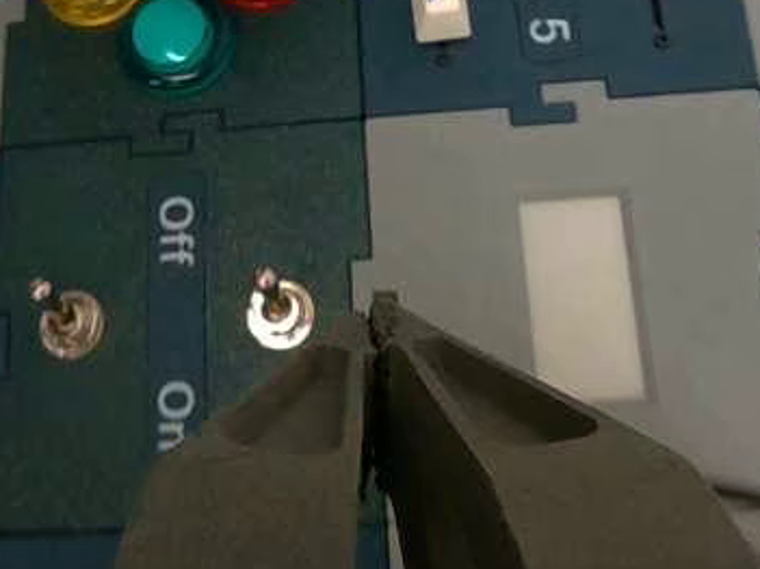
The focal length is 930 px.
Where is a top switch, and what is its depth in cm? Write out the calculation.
Position in the image: (278, 316)
Endpoints: (271, 349), (290, 283)
Size in the image = sqrt((290 - 271)^2 + (349 - 283)^2) = 69 px
True size ≈ 1.7 cm
Depth = focal length * true size / size in the image = 930 * 1.7 / 69 = 22.9 cm
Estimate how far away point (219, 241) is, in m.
0.23
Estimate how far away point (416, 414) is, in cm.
10.7
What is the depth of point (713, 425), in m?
0.21
